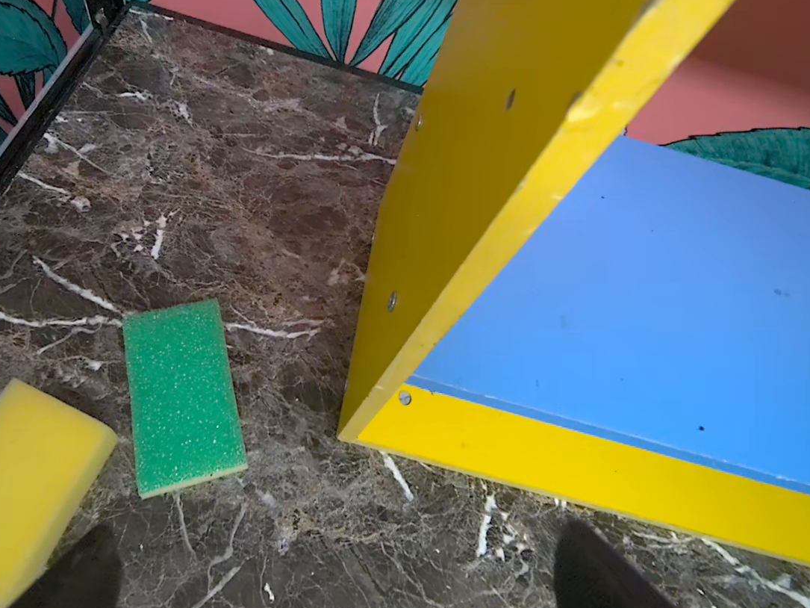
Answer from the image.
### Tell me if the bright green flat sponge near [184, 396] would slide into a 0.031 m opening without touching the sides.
no

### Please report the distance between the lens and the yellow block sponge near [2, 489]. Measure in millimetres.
291 mm

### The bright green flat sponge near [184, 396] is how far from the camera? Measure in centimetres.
34.1 cm

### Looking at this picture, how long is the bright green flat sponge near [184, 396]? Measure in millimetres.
114 mm

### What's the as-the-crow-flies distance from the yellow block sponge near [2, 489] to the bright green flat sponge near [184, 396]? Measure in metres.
0.110 m

